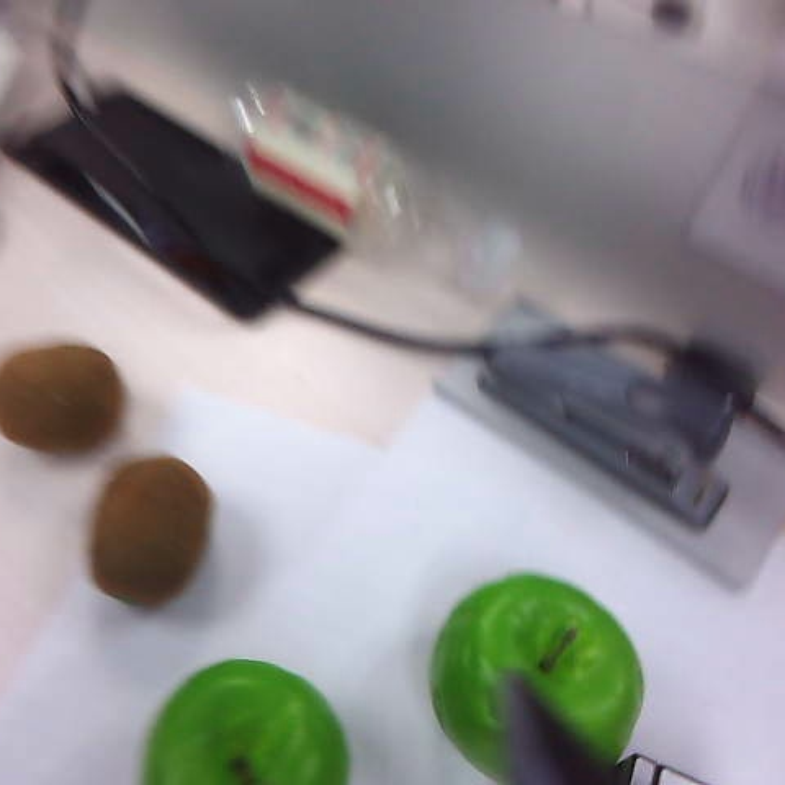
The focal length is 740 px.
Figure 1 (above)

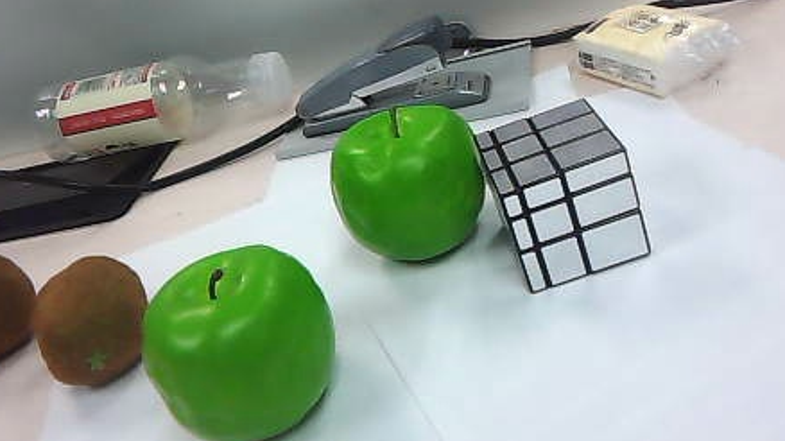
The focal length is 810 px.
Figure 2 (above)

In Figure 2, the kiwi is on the left.
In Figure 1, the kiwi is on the left.
